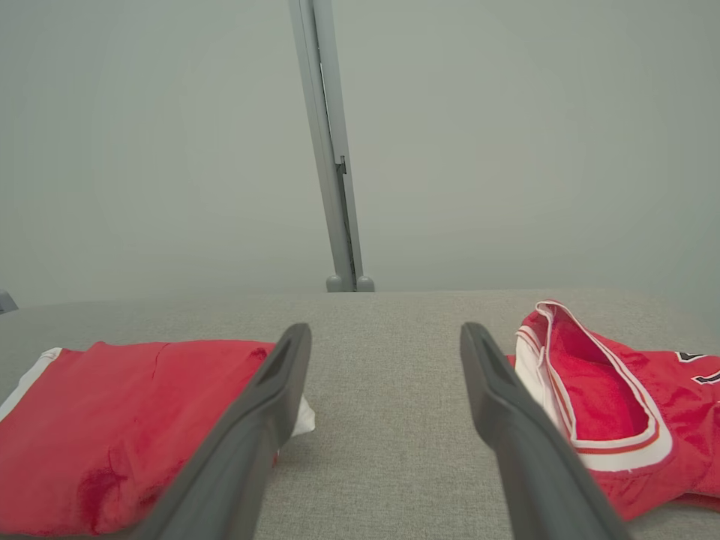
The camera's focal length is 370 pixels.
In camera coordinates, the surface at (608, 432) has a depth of 9 in.
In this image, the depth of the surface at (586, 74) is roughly 23 in.
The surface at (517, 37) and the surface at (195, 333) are 26 in apart.
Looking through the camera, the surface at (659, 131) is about 24 in away.
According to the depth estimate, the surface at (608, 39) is 22 in from the camera.
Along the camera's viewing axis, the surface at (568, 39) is 23 in out.
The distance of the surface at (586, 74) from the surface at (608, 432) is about 23 in.
